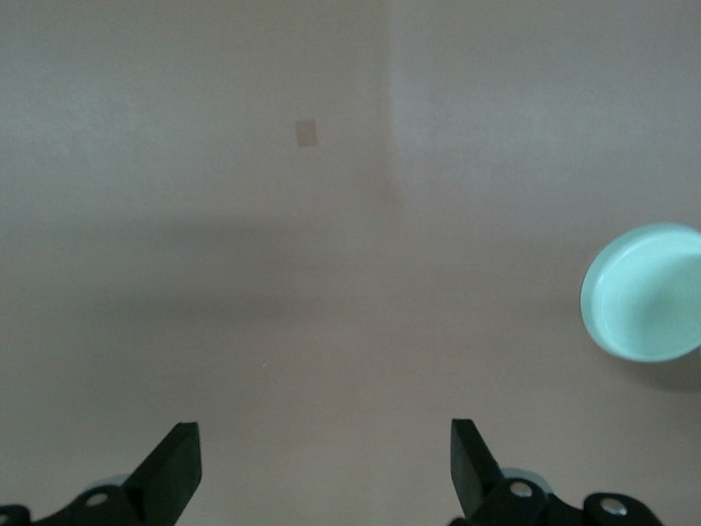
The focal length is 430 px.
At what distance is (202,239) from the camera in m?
0.537

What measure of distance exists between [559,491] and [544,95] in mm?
538

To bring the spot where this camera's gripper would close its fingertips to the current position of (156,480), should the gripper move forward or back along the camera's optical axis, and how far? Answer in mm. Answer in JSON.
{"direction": "back", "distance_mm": 47}

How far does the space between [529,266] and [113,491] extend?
1.690ft

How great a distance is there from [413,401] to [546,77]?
17.16 inches

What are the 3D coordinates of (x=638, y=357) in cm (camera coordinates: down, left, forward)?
(11.4, -35.9, 53.2)

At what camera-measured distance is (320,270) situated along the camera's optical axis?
0.542 m

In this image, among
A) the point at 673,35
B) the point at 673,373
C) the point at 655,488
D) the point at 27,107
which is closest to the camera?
the point at 673,35

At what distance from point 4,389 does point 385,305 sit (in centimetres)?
54.7

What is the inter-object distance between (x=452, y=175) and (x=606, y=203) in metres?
0.191

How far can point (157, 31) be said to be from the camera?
0.484 metres

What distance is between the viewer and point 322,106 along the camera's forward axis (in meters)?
0.498

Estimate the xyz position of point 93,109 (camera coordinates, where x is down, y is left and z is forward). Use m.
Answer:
(-0.191, 0.313, 0.506)

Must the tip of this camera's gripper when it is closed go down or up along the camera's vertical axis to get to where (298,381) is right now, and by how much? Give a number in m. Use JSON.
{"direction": "down", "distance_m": 0.093}

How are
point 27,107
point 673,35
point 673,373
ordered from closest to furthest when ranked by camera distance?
point 673,35, point 27,107, point 673,373

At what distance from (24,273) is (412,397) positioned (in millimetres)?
541

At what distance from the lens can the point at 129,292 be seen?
1.824 feet

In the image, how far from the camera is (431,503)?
2.021ft

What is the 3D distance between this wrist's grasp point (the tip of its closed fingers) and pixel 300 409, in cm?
44.8

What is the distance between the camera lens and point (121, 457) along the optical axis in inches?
24.14

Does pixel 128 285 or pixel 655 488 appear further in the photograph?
pixel 655 488

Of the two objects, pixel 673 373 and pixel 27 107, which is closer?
pixel 27 107

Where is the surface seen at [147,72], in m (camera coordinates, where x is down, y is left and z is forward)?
(-0.229, 0.243, 0.495)

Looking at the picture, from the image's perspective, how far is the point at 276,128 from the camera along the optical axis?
50.5 cm

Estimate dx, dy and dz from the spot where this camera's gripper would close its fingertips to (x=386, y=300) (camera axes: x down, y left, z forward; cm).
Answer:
(-2.0, -5.2, 38.4)

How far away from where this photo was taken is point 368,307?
55.1cm
